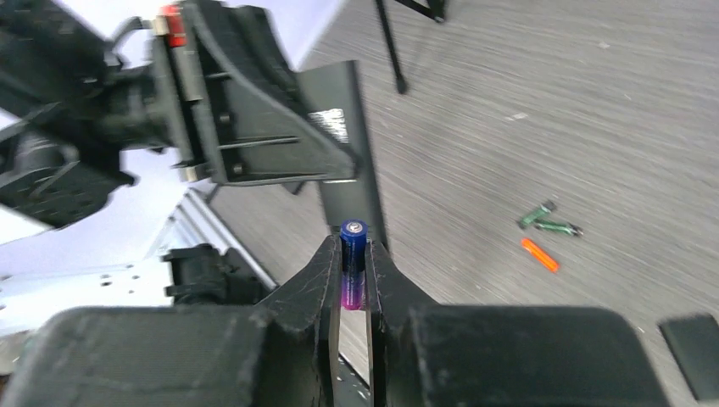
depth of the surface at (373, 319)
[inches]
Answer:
2.9 inches.
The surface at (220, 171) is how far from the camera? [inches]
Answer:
8.3 inches.
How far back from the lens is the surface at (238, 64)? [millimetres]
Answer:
192 millimetres.
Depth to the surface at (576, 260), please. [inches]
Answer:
14.6 inches.
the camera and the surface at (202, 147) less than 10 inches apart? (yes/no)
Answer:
Yes.
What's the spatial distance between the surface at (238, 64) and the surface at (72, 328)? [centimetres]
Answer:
18.5 centimetres.
